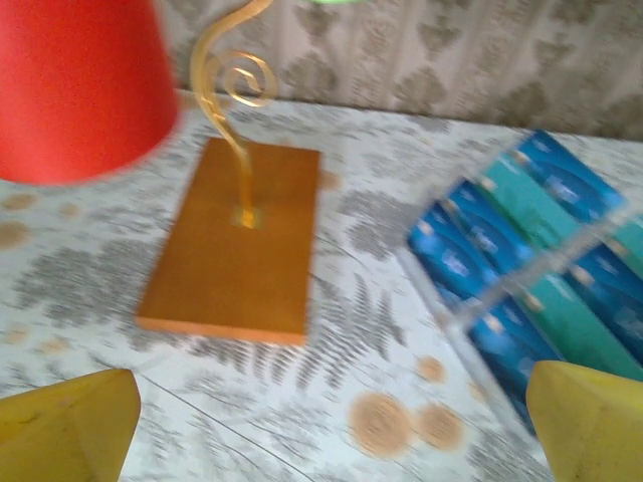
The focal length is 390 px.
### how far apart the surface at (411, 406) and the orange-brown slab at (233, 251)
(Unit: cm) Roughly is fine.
approximately 18 centimetres

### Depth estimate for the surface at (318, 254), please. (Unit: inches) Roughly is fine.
approximately 14 inches

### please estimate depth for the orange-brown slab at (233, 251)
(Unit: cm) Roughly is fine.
approximately 31 centimetres

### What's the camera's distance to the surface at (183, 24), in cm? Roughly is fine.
approximately 44 centimetres

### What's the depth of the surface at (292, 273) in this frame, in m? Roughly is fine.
approximately 0.31 metres

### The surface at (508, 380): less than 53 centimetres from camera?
yes

